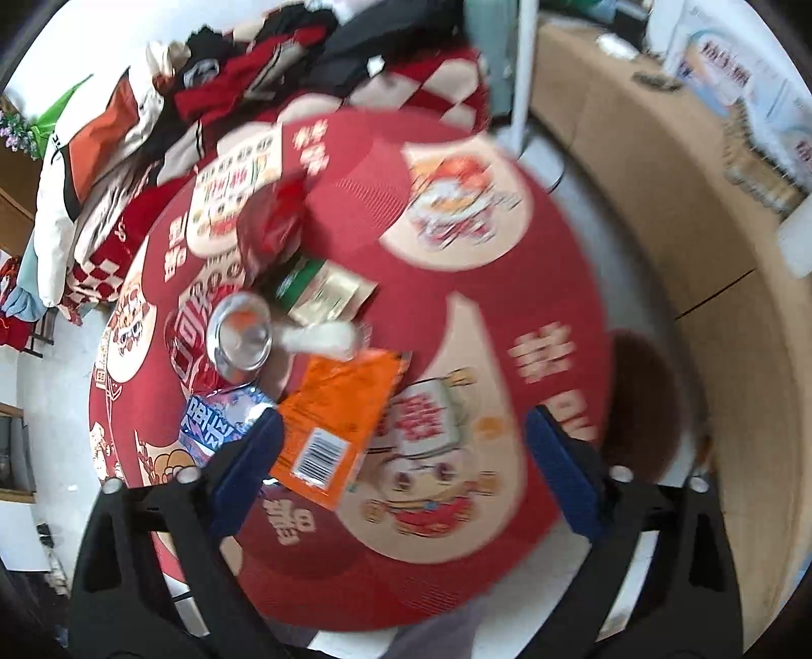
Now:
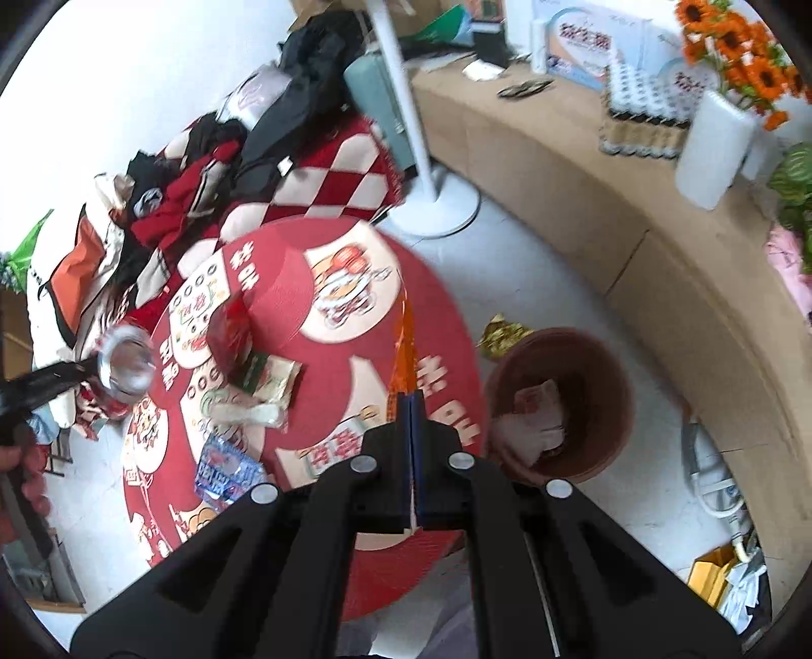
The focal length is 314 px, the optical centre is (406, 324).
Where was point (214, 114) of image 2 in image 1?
[301, 5]
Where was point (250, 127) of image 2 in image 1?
[343, 20]
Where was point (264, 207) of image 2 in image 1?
[336, 103]
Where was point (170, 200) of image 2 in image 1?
[227, 75]
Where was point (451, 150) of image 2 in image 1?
[557, 111]
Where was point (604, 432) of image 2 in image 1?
[640, 455]
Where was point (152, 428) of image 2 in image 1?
[134, 326]
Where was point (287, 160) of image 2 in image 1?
[379, 59]
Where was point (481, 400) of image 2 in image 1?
[606, 398]
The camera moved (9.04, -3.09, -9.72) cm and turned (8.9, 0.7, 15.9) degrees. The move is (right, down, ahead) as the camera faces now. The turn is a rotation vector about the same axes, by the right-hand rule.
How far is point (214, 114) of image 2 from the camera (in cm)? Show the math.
Same point in image 1: (301, 5)
Lens distortion: too large to triangulate
Depth by eye ≈ 73.4 cm
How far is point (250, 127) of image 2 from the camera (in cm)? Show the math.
Same point in image 1: (343, 20)
Lens distortion: too large to triangulate
Depth by eye ≈ 66.5 cm
